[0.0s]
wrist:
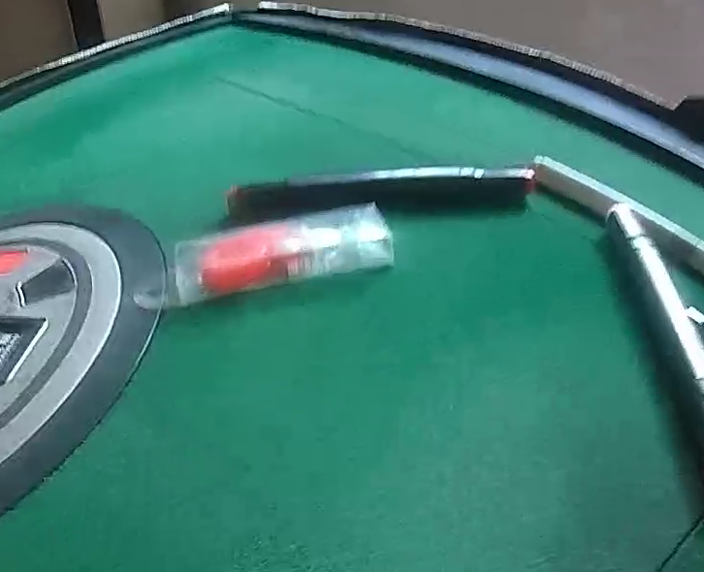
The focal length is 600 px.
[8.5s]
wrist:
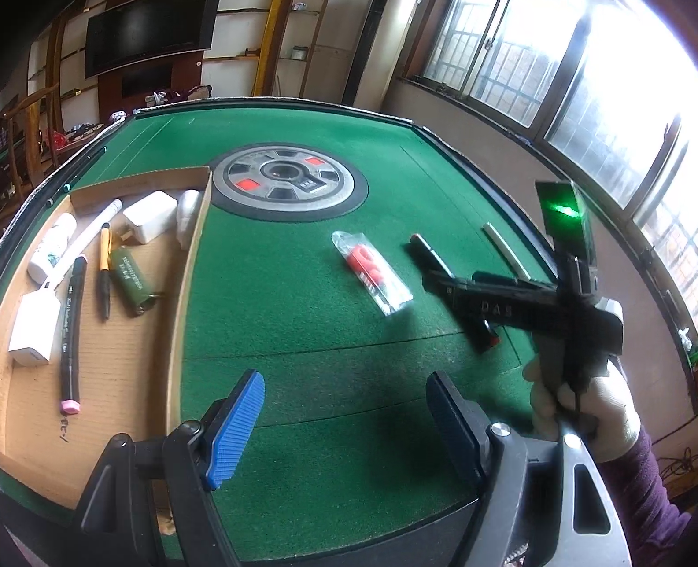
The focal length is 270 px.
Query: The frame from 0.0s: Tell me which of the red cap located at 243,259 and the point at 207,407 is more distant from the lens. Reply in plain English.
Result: Between the red cap located at 243,259 and the point at 207,407, the one lying at greater depth is the red cap located at 243,259.
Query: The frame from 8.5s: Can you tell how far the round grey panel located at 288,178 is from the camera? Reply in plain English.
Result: The depth of the round grey panel located at 288,178 is 32.8 centimeters.
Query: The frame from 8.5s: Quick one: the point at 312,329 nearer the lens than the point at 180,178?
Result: yes
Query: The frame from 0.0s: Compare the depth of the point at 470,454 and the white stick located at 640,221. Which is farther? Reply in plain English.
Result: As for the point at 470,454 and the white stick located at 640,221, the farther away is the white stick located at 640,221.
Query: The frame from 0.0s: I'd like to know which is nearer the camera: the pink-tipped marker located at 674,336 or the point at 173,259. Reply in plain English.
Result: The nearer to the camera, of the pink-tipped marker located at 674,336 and the point at 173,259, is the pink-tipped marker located at 674,336.
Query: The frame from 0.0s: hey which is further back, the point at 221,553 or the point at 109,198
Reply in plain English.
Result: Measured from the camera, the farther of the point at 221,553 and the point at 109,198 is the point at 109,198.
